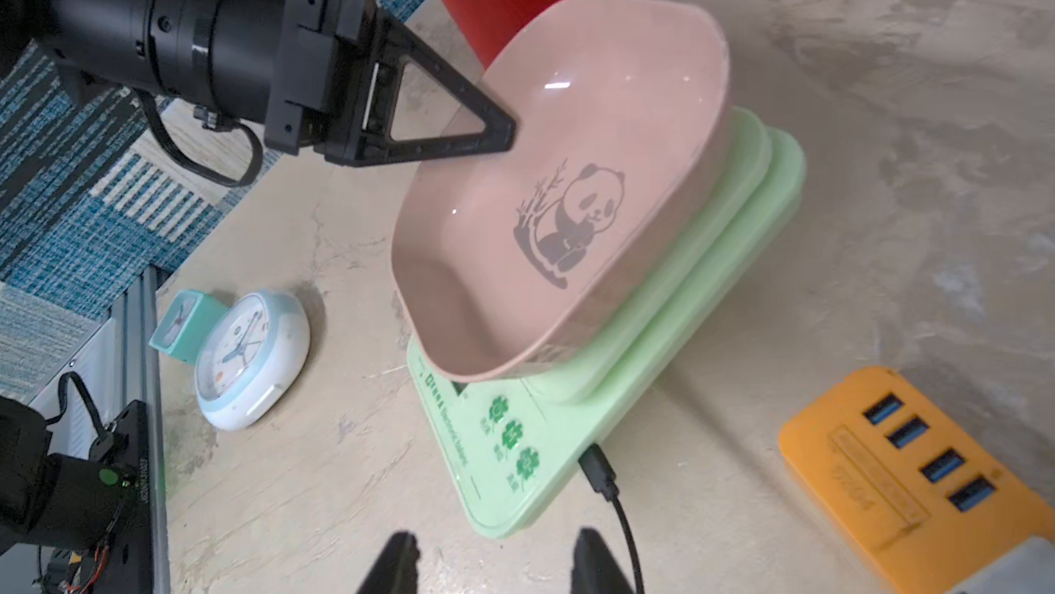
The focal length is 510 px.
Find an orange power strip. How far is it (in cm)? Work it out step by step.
Location: (922, 499)
Edge pixels: (896, 592), (1024, 483)
Size in the image = √((1024 - 896)² + (592 - 483)²) = 168 px
Physical size ≈ 5.0 cm
Distance = focal length × physical size / size in the image = 510 × 5.0 / 168 = 15.2 cm
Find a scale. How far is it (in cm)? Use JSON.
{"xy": [516, 429], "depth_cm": 20.9}
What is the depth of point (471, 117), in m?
0.27
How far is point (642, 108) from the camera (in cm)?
22.6
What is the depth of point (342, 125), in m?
0.23
